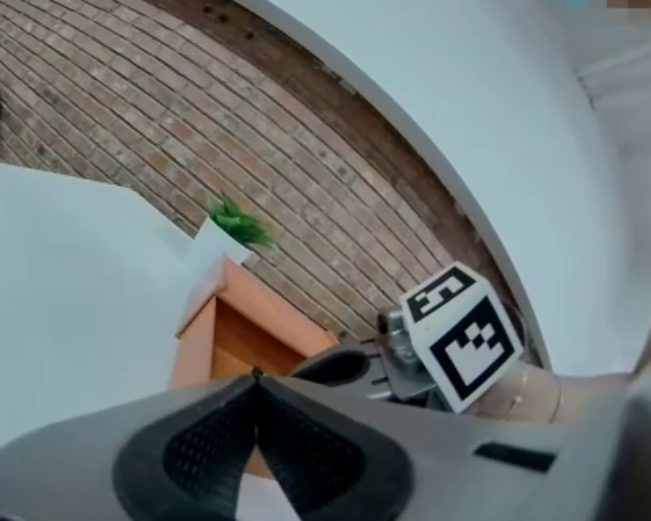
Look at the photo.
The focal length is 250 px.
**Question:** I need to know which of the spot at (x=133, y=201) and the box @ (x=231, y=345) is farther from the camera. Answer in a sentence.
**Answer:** In terms of distance to the camera, between the spot at (x=133, y=201) and the box @ (x=231, y=345) the larger belongs to the spot at (x=133, y=201).

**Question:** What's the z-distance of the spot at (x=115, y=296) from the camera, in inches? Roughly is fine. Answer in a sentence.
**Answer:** Looking through the camera, the spot at (x=115, y=296) is about 8 in away.

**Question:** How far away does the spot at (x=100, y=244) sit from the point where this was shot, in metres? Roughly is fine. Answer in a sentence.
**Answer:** The distance between the lens and the spot at (x=100, y=244) is 0.23 m.

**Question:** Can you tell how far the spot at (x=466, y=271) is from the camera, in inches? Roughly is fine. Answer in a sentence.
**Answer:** The spot at (x=466, y=271) lies at roughly 8 in from the camera.

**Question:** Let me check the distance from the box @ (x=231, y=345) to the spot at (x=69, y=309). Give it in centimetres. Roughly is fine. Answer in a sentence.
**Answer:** The Euclidean distance from the box @ (x=231, y=345) to the spot at (x=69, y=309) measures 17 cm.

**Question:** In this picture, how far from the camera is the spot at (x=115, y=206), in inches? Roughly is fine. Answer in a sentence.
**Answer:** Looking through the camera, the spot at (x=115, y=206) is about 14 in away.

